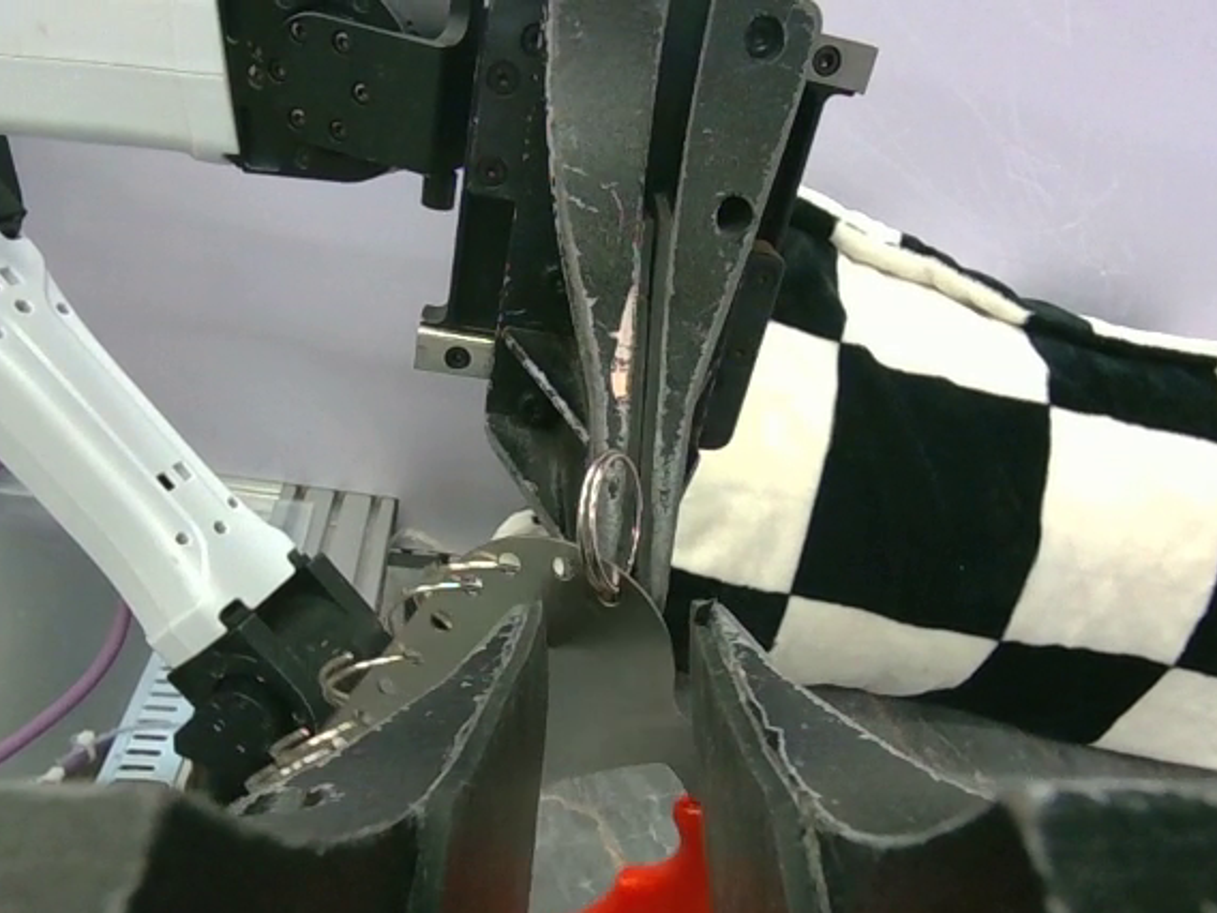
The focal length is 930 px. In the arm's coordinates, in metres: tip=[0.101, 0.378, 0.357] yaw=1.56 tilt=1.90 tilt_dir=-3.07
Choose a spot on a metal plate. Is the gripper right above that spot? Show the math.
Metal plate: at (613, 686)
Where the gripper would land: below the image
Offset right in the image ≈ 0.004 m
Offset up in the image ≈ 0.005 m
Image right, in the arm's axes = (cos(yaw), sin(yaw)) = (cos(1.56), sin(1.56)) = (0.011, 1.000)
Image up, in the arm's axes = (-sin(yaw), cos(yaw)) = (-1.000, 0.011)
Move = offset right · image right + offset up · image up = 0.004 · (0.011, 1.000) + 0.005 · (-1.000, 0.011) = (-0.005, 0.004) m
Goal = tip + move = (0.101, 0.378) + (-0.005, 0.004) = (0.096, 0.382) m
Length of the move = √((-0.005)² + 0.004²) = 0.006 m
Lined up (within 0.02 m)? 0.006 < 0.02, so yes
